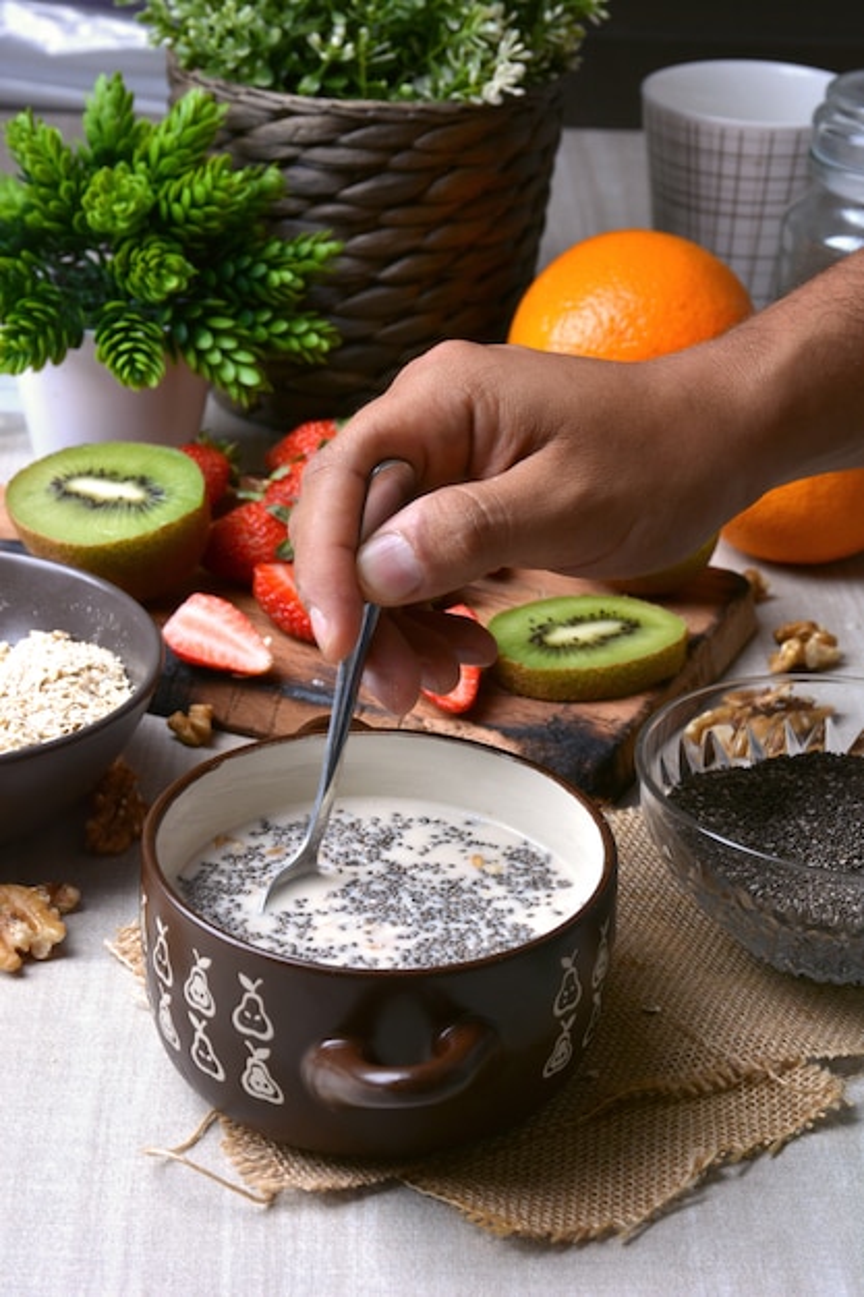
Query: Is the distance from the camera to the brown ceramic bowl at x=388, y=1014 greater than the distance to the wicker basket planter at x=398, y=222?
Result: Nope.
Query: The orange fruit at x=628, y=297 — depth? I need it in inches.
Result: About 37.1 inches.
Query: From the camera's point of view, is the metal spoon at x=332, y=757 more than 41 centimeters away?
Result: Yep.
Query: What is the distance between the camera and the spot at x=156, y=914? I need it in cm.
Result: About 67.4 centimeters.
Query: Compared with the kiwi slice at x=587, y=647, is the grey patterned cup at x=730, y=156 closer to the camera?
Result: Nope.
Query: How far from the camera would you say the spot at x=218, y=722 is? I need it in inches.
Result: About 33.3 inches.
